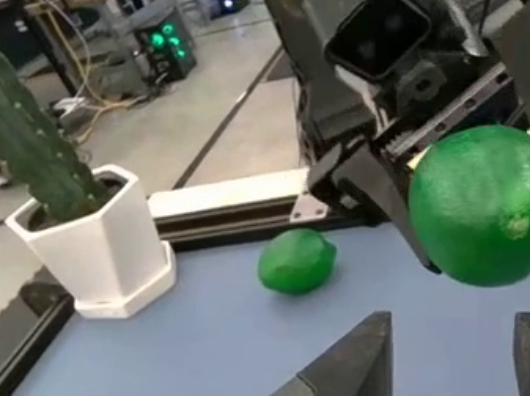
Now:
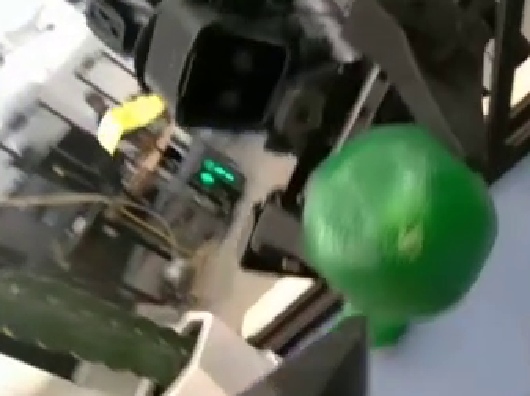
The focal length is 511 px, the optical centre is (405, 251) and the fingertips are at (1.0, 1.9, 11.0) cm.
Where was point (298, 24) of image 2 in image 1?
[445, 9]
